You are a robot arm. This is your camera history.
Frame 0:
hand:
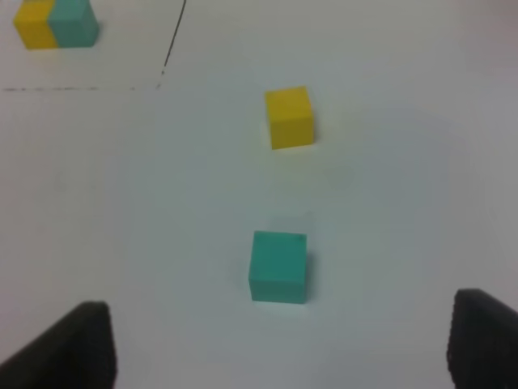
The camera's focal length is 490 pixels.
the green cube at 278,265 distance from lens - 356 mm
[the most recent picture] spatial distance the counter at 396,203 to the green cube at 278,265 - 134 mm
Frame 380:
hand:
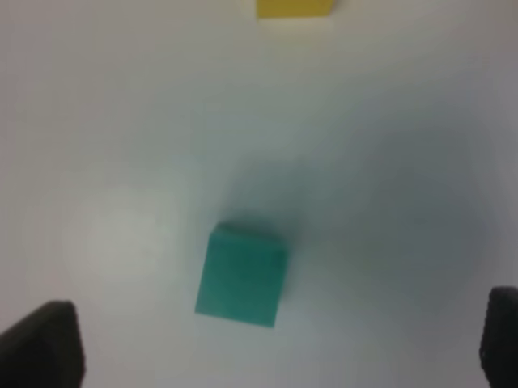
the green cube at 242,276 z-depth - 237 mm
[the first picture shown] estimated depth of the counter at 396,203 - 427 mm
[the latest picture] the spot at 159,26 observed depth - 270 mm
